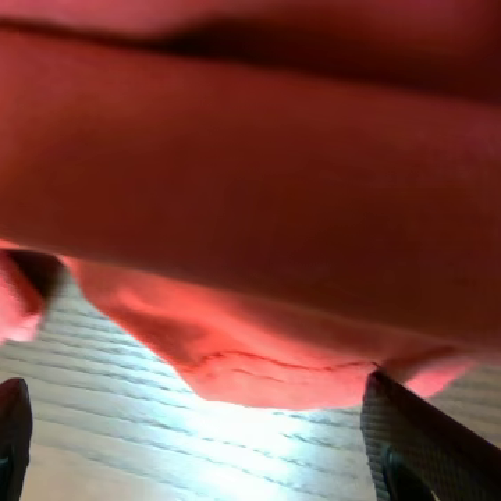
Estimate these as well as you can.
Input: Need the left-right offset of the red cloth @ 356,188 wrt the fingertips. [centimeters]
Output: 2.6 centimeters right
